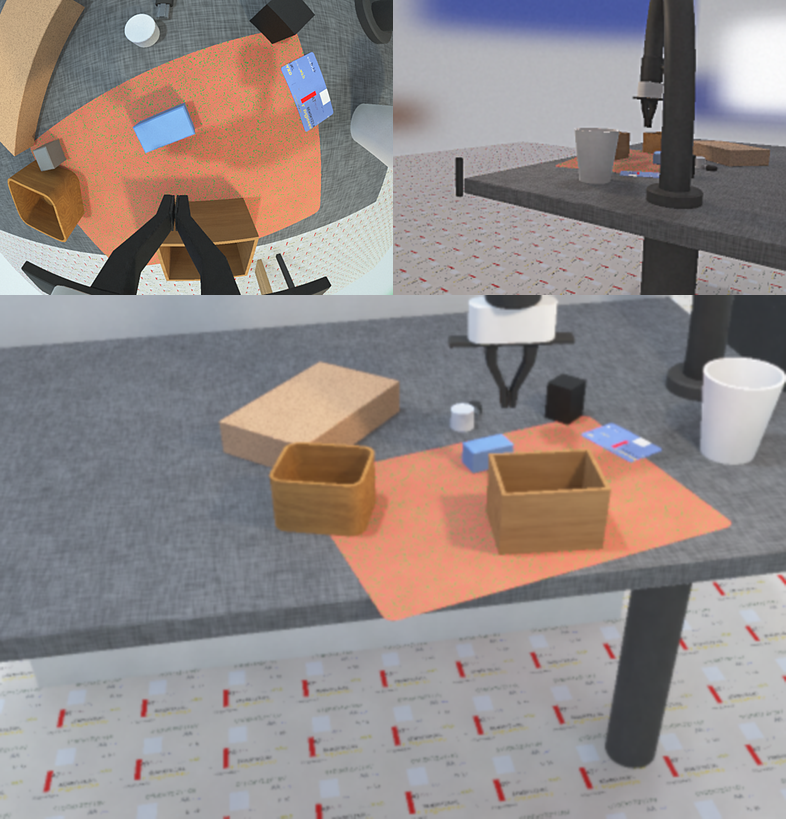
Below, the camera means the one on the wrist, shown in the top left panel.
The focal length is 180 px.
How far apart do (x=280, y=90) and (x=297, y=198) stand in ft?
0.530

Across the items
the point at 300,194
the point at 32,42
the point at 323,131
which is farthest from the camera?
the point at 300,194

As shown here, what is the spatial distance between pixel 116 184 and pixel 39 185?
105 mm

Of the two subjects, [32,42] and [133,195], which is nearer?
[32,42]

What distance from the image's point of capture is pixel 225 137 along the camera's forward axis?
0.645ft

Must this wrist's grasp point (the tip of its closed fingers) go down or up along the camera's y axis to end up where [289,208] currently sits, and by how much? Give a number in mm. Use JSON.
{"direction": "down", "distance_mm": 56}

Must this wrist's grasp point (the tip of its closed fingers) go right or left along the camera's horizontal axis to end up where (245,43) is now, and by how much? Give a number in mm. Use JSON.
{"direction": "right", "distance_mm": 64}

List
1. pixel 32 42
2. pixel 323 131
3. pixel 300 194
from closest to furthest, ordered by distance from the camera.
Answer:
1. pixel 32 42
2. pixel 323 131
3. pixel 300 194

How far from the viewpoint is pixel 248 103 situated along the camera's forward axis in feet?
0.604

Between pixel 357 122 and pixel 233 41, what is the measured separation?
20.2 cm

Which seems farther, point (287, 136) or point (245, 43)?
point (287, 136)

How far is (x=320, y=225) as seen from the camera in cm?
26.3

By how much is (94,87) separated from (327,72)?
0.280 m

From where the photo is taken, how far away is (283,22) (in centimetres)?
11.2

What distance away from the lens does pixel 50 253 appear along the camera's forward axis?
138.0 cm

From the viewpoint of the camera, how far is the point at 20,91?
0.407 feet

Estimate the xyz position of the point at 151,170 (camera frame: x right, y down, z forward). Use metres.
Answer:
(-0.054, 0.028, 0.208)

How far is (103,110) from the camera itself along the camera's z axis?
0.181m

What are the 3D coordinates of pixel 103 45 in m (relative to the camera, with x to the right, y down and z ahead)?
(-0.101, -0.111, 0.155)

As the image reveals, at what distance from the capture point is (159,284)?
1483mm

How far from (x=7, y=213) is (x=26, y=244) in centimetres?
237.3

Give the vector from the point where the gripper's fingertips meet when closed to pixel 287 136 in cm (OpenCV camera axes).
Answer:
(12.4, -5.1, 8.3)

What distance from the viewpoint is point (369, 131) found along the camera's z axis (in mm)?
153

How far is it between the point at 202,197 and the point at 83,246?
264 millimetres

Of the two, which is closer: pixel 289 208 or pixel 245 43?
pixel 245 43

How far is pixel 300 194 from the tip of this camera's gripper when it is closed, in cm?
20.6

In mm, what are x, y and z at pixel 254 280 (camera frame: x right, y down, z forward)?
(630, 1454, 1521)
